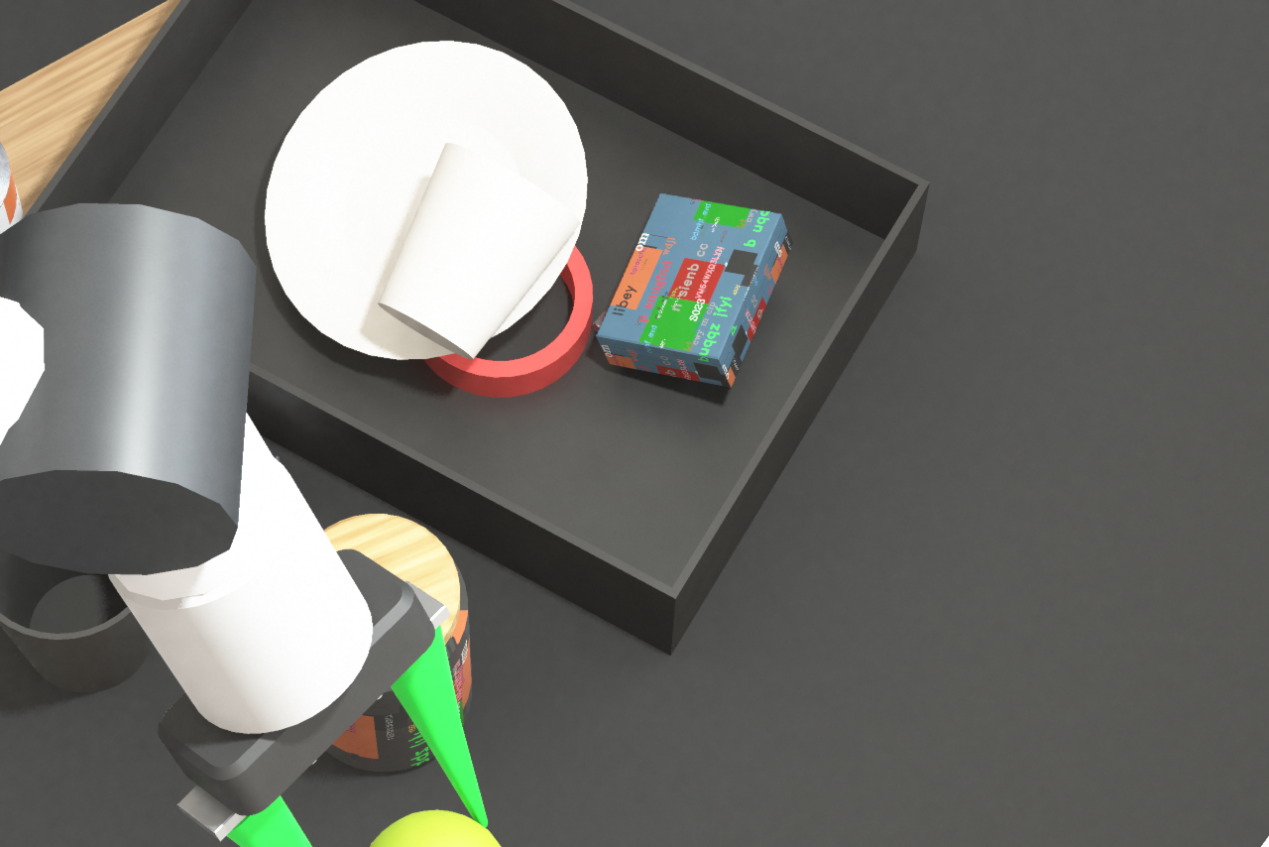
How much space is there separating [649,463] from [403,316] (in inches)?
6.01

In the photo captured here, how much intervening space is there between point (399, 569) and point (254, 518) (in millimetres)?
453

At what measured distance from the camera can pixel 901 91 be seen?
78.48 inches

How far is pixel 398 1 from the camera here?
78.97 inches

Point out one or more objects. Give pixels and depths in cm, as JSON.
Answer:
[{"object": "plate", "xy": [386, 169], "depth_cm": 192.5}, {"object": "cup", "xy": [473, 250], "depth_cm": 181.7}]

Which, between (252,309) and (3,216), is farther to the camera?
(3,216)

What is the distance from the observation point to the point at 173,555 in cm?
125.9

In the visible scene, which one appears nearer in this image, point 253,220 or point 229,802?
point 229,802

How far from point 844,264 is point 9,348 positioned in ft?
2.614

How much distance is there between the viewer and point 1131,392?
1.923 m

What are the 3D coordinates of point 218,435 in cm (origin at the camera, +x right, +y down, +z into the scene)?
(-13.5, 0.4, 122.5)

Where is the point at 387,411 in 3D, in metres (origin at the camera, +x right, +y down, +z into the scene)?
(-0.125, -0.006, 1.906)

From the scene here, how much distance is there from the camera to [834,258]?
194.7cm

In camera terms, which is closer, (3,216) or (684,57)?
(3,216)

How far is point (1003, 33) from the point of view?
6.593ft

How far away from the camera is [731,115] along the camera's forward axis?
1927 mm

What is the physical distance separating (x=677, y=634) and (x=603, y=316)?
18.0cm

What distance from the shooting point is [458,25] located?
6.563 ft
